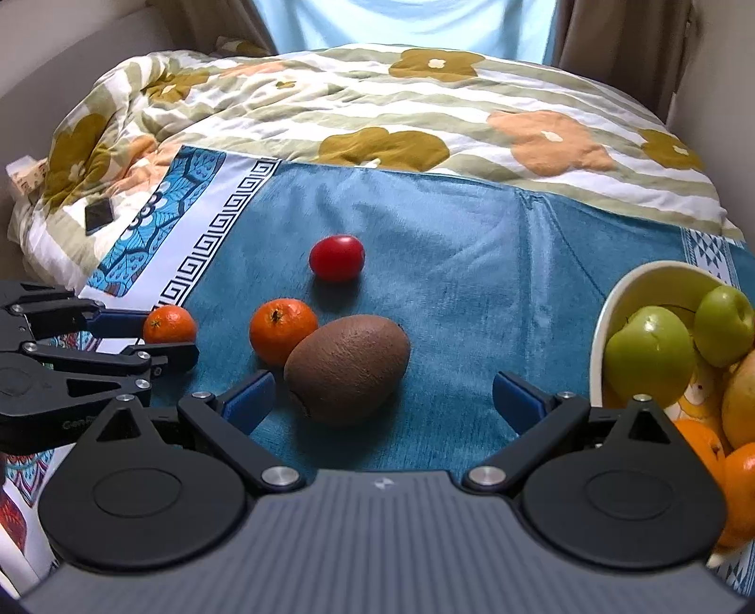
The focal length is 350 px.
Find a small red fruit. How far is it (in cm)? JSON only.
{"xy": [336, 259], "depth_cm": 21.4}
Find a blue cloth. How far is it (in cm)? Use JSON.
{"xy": [499, 28], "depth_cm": 105.7}
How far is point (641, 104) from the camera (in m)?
0.847
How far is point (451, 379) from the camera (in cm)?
18.3
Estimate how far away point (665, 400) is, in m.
0.129
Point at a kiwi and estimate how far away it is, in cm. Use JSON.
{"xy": [344, 370], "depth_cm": 15.6}
